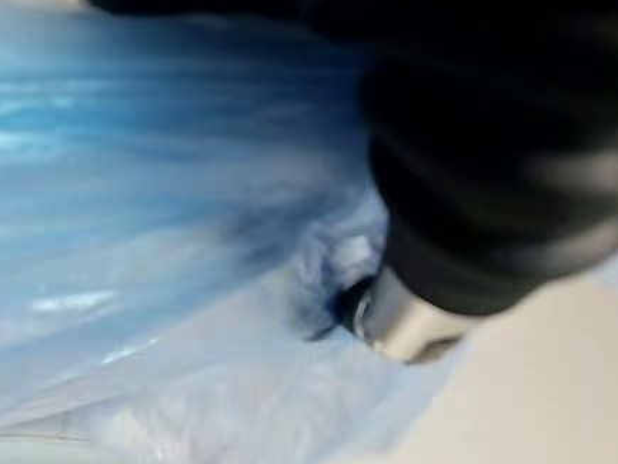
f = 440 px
Checking: how far is pixel 96,27 from my camera right now? Answer in cm. 11.5 centimeters
Checking: how far is pixel 191,10 from my camera right now? Answer in cm. 9.7 centimeters
Checking: how far is pixel 481,224 from my camera right now? Answer in cm. 11.1 centimeters
Checking: how far is pixel 524,223 from my camera right now? Answer in cm. 11.2 centimeters
Checking: how far is pixel 74,36 from my camera right now? Answer in cm. 12.5 centimeters
Checking: how far is pixel 471,199 from my camera right now? Answer in cm. 9.9 centimeters
